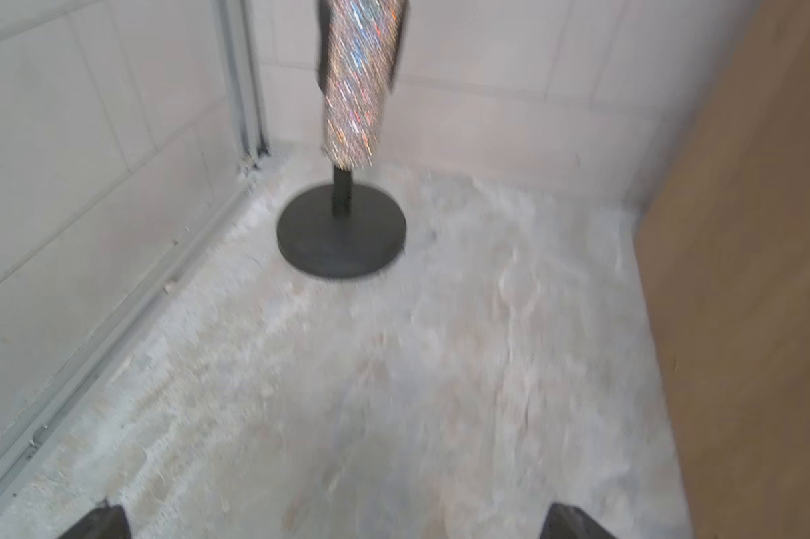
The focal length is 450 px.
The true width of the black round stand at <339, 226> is 10.4 cm.
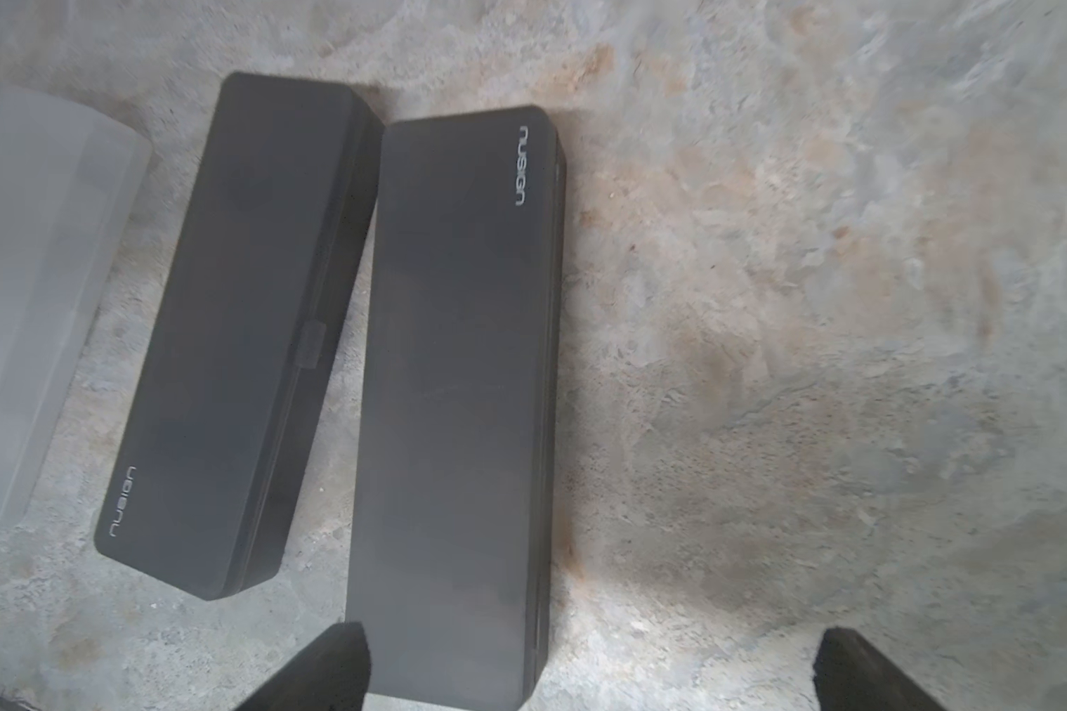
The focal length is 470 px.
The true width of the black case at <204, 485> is 7.9 cm.
